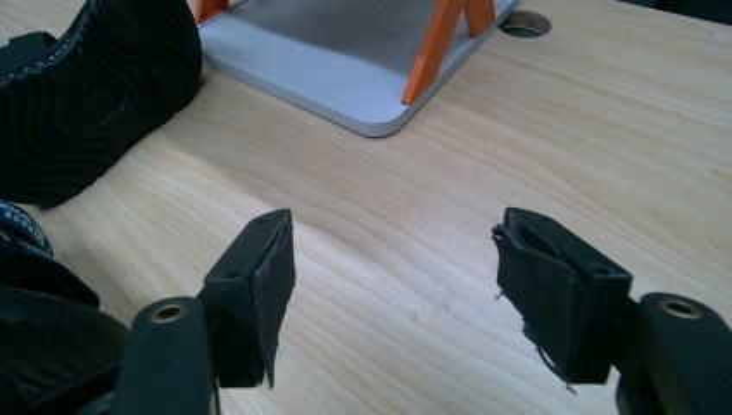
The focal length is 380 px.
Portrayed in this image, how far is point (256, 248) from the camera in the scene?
8.1 centimetres

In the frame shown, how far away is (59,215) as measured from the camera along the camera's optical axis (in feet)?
0.79

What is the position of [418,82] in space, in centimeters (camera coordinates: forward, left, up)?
(25.8, -3.7, 8.7)

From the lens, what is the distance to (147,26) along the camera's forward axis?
0.846 ft

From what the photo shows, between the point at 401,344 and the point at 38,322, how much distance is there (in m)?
0.14

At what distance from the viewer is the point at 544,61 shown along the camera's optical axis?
311mm

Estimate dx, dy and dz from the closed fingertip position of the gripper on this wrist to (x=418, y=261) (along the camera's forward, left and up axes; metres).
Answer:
(0.096, -0.021, -0.021)

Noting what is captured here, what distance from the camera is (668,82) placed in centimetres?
28.8

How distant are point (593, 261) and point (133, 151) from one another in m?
0.30

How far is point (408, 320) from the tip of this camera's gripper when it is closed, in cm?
9.2

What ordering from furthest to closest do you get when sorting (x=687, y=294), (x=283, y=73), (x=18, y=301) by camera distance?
(x=283, y=73) > (x=687, y=294) > (x=18, y=301)

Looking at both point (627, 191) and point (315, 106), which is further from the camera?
point (315, 106)

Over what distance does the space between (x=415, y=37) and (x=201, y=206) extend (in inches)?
8.76

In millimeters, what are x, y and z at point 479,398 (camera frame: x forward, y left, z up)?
(167, -51, -85)

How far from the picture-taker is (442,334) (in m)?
0.18

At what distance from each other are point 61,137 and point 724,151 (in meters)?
0.43

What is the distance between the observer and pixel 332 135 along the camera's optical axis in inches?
10.68

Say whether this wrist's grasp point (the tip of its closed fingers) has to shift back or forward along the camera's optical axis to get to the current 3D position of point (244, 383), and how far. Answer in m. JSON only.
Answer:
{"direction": "back", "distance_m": 0.039}

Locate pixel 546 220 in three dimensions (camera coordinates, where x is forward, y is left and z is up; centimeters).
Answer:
(9.1, -4.5, -0.3)

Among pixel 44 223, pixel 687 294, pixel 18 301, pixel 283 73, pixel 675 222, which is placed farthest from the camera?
pixel 283 73

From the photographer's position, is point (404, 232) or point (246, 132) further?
point (246, 132)

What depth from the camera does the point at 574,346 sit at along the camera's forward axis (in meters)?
0.07

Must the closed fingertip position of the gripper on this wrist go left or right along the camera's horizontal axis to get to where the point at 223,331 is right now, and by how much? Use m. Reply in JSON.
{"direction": "left", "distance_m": 0.036}

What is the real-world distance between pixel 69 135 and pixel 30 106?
0.080 feet

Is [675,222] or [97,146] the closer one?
[675,222]

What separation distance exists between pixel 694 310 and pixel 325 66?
0.944 ft

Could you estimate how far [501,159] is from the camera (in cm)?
25.0
